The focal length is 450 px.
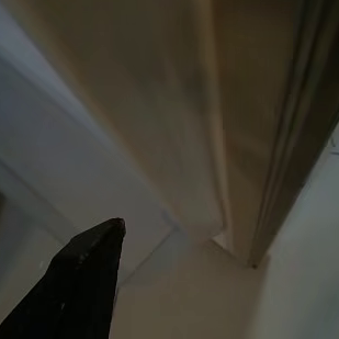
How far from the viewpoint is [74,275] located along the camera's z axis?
0.084 metres

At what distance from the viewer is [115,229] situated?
0.362 feet

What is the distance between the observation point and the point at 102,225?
0.113 m

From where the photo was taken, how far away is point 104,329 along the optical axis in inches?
3.69

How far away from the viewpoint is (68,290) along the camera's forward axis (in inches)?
3.19
